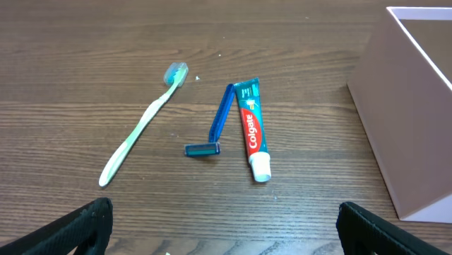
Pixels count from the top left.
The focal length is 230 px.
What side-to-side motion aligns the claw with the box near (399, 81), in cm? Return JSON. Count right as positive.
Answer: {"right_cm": 15.9}
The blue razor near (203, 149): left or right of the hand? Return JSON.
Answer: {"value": "left"}
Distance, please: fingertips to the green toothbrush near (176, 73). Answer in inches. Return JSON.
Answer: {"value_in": 10.0}
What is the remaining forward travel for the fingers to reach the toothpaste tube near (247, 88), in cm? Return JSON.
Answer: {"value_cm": 21.6}
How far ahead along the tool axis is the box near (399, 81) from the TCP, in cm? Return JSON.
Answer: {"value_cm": 13.6}
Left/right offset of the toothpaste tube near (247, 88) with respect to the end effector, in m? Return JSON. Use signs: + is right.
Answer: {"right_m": 0.026}
